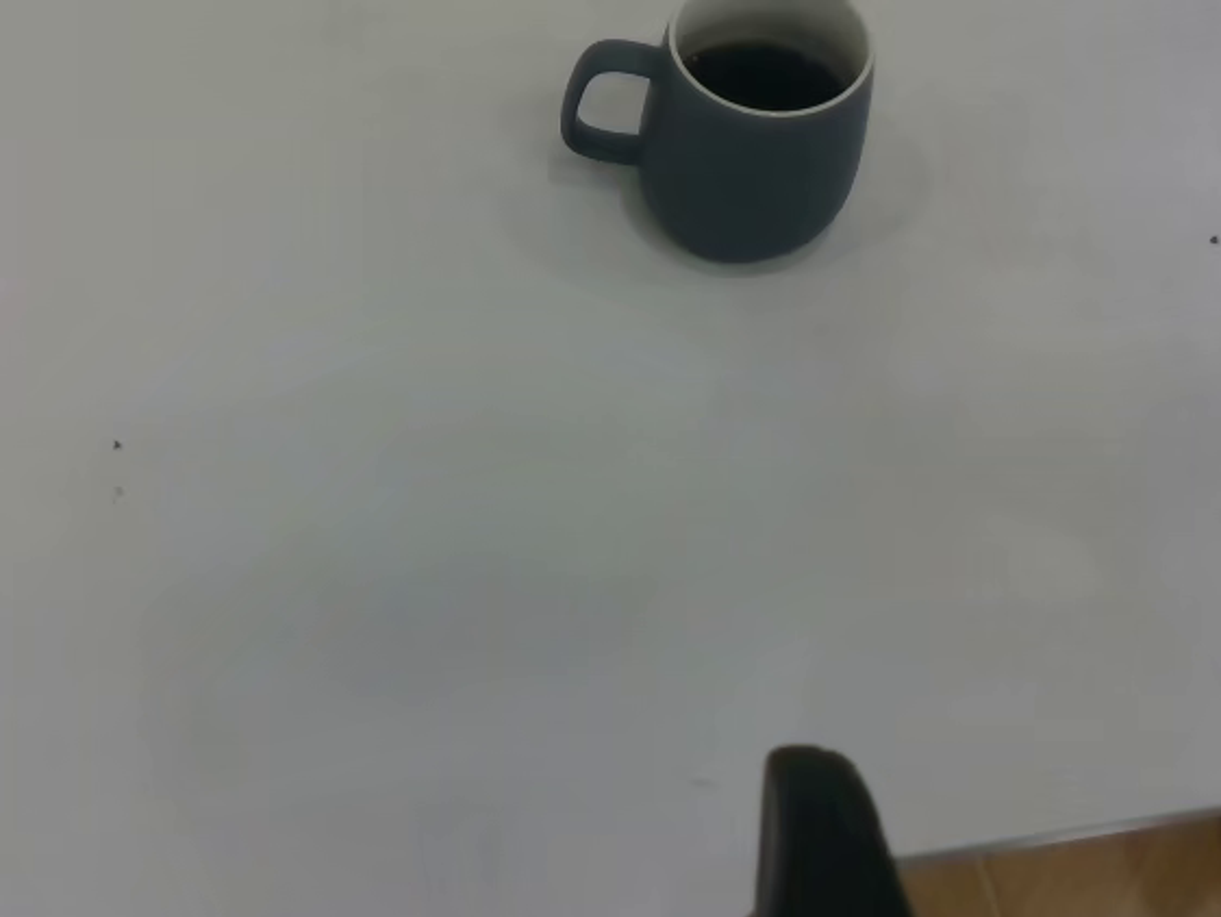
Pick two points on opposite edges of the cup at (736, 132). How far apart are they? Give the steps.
Physical span ≈ 13.0 cm
Opposite edges: (561, 132), (865, 132)
Apparent span = 865 − 561 = 304 px
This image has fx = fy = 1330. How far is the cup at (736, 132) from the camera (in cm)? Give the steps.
Distance = focal length × physical span ÷ apparent span = 1330 × 13.0 ÷ 304 = 56.9 cm
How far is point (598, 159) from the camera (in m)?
0.592
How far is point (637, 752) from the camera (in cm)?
48.2
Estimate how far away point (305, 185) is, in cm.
59.8
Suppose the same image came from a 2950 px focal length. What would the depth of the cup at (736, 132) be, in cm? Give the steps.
Distance = focal length × physical span ÷ apparent span = 2950 × 13.0 ÷ 304 = 126.2 cm
